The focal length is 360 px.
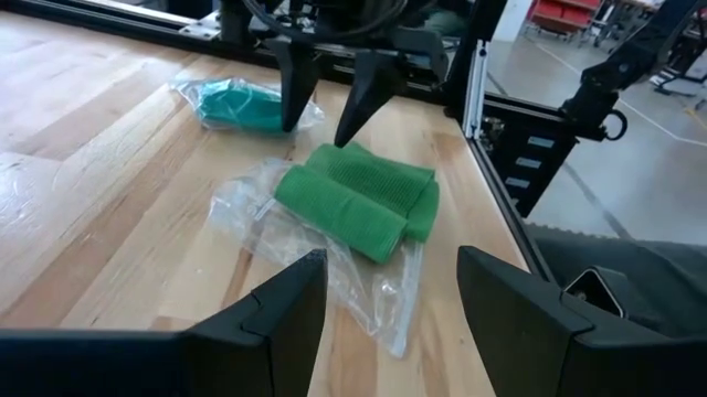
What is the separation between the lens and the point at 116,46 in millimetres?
504

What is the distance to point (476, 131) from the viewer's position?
0.515 m

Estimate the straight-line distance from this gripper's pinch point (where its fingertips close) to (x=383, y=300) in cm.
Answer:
15.2

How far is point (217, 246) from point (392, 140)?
0.272 metres

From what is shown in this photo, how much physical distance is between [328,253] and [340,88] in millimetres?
357

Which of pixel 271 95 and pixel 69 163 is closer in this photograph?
pixel 69 163

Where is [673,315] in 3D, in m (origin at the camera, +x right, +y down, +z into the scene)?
(0.438, 0.158, 0.489)

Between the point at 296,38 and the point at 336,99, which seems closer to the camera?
the point at 296,38

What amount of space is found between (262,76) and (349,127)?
0.976 feet

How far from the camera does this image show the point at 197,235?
0.262 m

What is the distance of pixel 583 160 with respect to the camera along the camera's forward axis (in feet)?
8.372

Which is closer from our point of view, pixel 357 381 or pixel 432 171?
pixel 357 381

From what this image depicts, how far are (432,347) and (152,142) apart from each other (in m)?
0.308

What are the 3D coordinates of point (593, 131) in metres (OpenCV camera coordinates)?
(0.415, -0.122, 0.619)

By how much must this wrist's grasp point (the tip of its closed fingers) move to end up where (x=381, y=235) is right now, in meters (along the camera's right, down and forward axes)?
(0.009, 0.006, 0.152)

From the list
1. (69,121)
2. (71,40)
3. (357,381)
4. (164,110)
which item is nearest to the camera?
(357,381)

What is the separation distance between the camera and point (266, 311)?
65 millimetres

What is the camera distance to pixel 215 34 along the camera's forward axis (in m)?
0.559

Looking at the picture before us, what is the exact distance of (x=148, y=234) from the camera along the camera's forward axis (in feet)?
0.831

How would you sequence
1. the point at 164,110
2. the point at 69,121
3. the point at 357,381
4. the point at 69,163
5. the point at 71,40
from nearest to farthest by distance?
the point at 357,381 → the point at 69,163 → the point at 69,121 → the point at 164,110 → the point at 71,40

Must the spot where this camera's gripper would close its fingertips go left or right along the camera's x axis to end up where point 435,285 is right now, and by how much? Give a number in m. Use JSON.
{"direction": "right", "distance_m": 0.051}

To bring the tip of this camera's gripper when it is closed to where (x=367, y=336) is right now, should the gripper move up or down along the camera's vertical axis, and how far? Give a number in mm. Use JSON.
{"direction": "down", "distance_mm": 67}

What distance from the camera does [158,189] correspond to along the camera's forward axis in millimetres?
292

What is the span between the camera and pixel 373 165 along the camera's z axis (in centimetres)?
31.7

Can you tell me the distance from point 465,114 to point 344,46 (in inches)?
11.51

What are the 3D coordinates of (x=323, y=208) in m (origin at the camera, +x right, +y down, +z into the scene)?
(-0.025, 0.006, 0.275)

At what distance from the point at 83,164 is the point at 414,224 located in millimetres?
281
